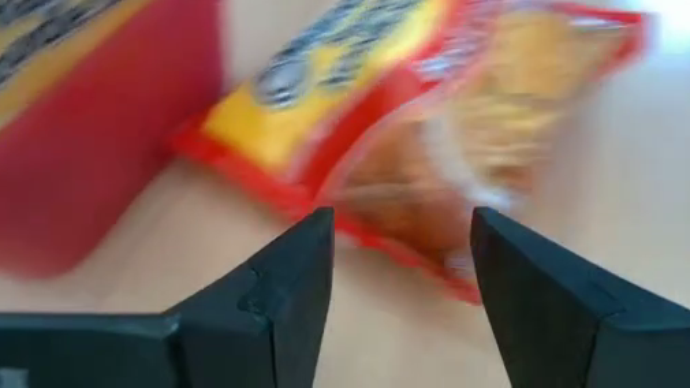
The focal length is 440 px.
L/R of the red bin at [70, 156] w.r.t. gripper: Left
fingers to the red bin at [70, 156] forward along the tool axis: 1.2 cm
